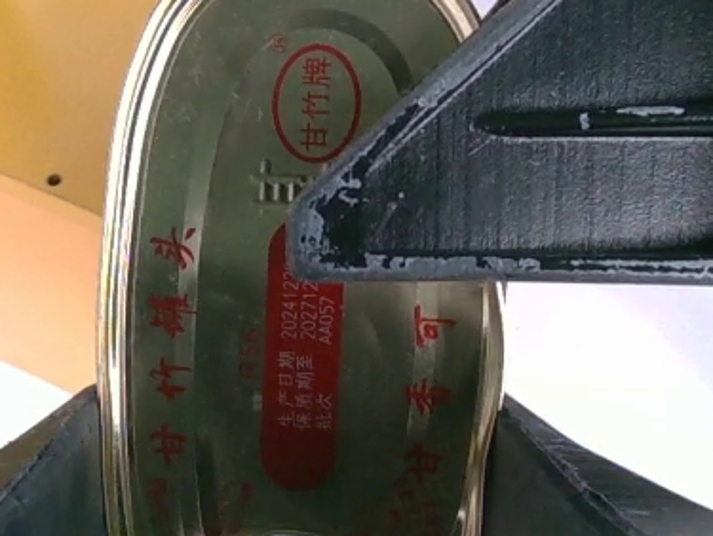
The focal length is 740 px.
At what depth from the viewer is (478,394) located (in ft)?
0.436

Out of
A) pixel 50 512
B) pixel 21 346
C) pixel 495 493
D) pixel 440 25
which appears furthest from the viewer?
pixel 21 346

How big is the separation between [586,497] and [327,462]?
5.6 cm

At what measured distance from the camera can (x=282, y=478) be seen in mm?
134

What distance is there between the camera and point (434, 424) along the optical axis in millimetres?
134

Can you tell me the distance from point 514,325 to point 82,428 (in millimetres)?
536

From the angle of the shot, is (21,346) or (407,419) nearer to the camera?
(407,419)

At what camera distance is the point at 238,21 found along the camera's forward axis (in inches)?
5.13

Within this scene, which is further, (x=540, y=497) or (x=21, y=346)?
(x=21, y=346)

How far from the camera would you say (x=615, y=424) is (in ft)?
1.924

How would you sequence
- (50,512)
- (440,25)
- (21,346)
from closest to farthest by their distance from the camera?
(50,512) → (440,25) → (21,346)

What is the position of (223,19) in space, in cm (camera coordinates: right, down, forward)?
(-2.3, -4.3, 13.0)

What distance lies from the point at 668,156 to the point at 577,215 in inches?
0.62

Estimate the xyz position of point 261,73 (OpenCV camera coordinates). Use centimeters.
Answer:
(-1.7, -3.4, 13.2)

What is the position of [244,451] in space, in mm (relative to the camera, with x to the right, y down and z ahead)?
(-21, 34, 134)

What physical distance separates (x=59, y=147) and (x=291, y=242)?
17.1 centimetres

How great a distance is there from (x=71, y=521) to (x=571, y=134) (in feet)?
0.296

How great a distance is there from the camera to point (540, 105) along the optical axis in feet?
0.383

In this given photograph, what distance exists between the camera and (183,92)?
130 millimetres

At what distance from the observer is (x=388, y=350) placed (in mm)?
133

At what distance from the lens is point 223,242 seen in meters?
0.133

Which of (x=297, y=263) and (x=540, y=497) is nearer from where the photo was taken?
(x=540, y=497)

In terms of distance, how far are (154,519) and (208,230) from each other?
0.177 feet
